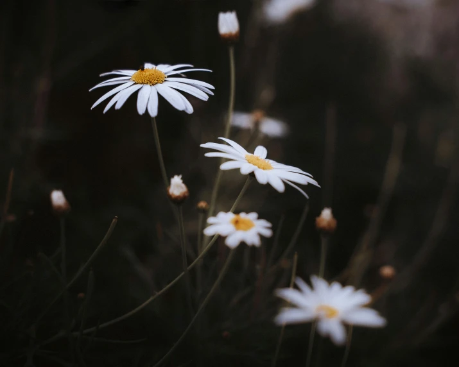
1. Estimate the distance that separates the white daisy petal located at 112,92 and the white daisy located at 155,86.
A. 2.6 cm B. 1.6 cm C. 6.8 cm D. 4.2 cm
B. 1.6 cm
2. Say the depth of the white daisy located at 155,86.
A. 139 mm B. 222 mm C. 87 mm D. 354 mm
B. 222 mm
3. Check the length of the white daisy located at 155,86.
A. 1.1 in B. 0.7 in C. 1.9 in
C. 1.9 in
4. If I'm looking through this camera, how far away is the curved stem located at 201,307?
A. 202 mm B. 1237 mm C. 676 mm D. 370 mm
A. 202 mm
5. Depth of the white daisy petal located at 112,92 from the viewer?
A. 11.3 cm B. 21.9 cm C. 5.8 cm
B. 21.9 cm
